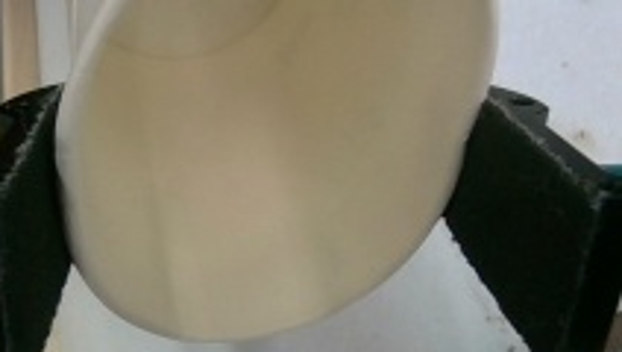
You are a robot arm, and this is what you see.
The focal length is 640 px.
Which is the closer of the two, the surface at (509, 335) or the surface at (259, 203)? the surface at (259, 203)
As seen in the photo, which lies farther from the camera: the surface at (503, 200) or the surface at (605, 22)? the surface at (605, 22)
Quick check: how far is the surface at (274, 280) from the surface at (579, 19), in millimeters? 257mm
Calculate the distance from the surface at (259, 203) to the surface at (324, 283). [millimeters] 19mm
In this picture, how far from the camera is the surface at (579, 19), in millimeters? 312mm
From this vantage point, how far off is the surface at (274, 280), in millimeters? 108mm
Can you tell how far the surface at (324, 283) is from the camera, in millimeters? 110mm
